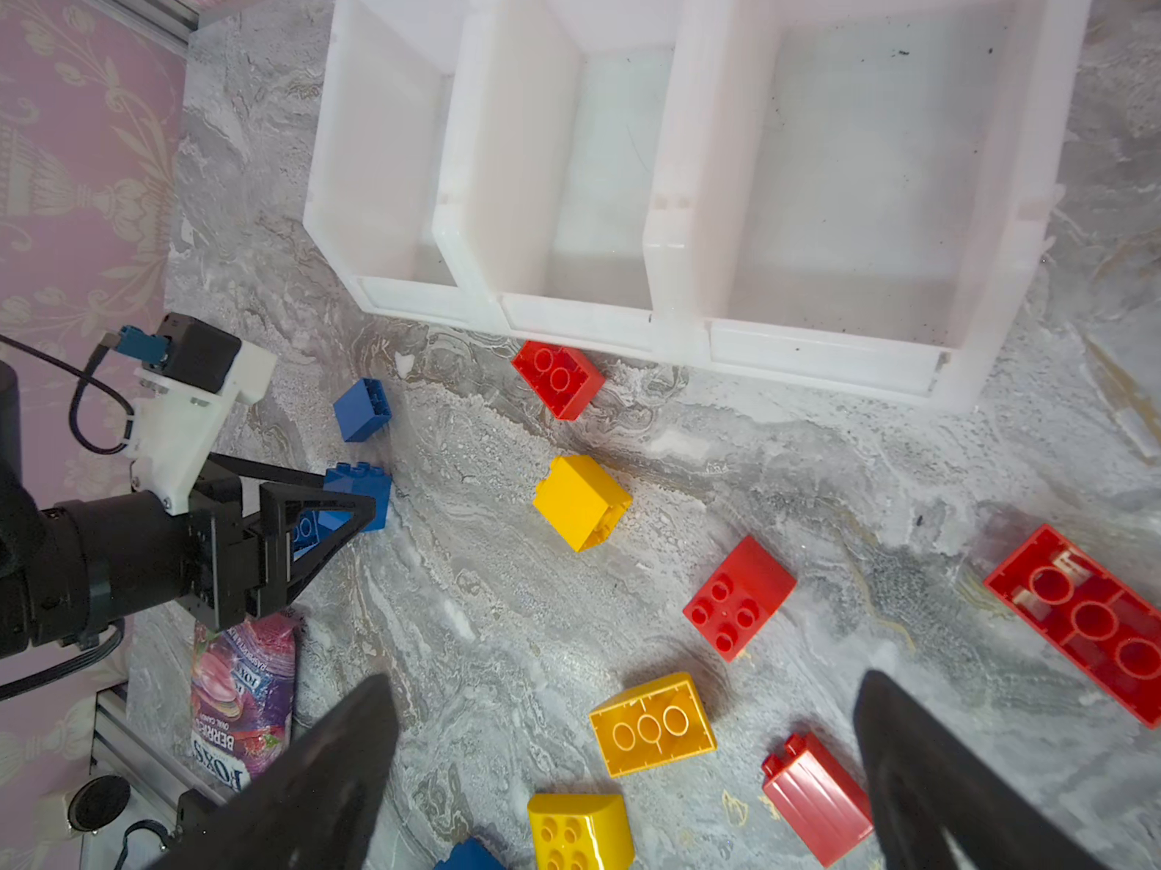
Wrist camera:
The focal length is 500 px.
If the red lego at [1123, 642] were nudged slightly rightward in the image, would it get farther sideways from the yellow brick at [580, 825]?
Yes
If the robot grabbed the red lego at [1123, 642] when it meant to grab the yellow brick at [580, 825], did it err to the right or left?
Right
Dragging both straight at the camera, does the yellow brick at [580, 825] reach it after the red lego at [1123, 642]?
Yes
